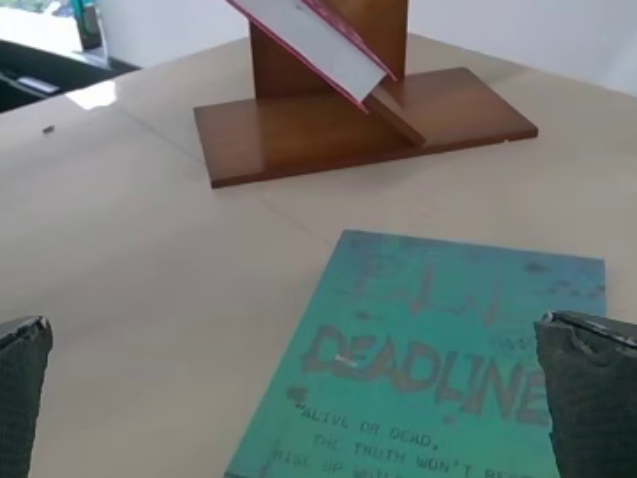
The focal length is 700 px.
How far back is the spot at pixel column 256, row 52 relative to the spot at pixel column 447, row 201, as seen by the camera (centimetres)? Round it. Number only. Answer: 14
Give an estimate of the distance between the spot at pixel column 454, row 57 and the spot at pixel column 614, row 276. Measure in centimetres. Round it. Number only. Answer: 40
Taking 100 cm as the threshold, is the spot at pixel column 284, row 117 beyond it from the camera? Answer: no
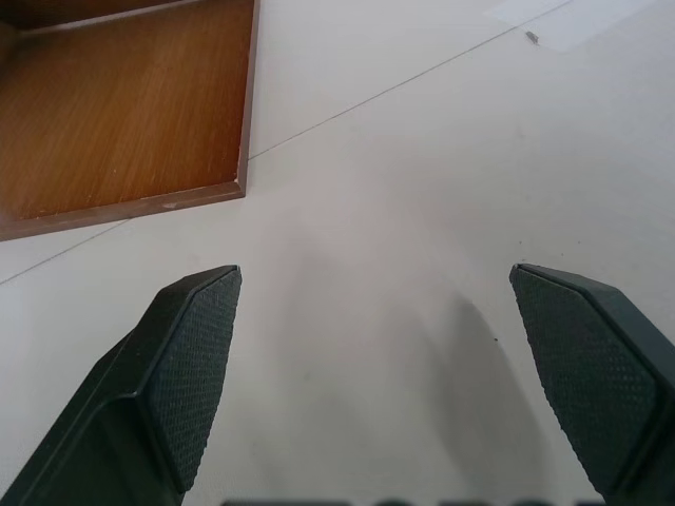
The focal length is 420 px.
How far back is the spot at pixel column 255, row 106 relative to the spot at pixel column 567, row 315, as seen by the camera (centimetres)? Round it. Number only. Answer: 12
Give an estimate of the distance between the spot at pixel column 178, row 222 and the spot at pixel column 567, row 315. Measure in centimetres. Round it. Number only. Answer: 14
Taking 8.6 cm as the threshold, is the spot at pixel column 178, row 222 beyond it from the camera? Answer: yes
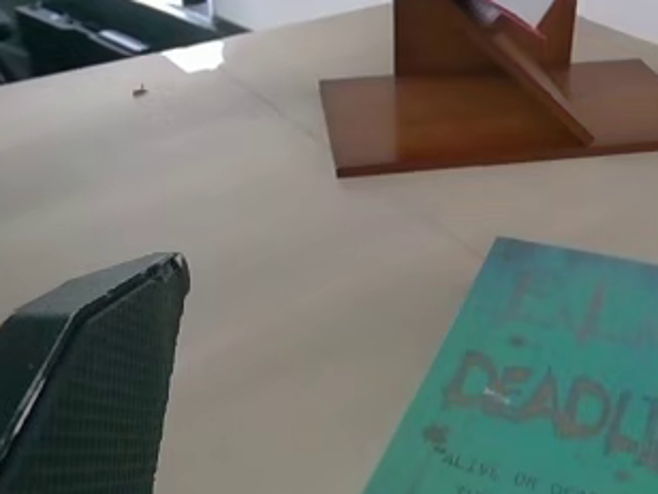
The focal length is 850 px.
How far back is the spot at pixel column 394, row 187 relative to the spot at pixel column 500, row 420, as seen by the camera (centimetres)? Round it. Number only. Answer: 22
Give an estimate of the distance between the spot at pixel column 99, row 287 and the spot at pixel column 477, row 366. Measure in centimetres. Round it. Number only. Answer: 30
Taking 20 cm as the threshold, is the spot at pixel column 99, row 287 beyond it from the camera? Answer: no
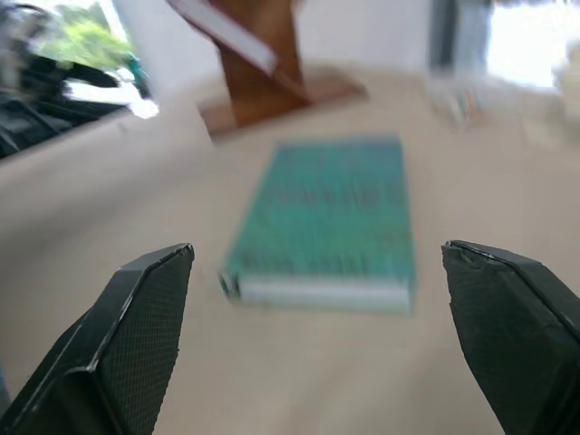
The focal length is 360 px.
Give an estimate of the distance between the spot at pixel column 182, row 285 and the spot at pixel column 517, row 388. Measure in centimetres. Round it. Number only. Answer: 8
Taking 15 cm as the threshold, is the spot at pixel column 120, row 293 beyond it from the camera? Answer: no
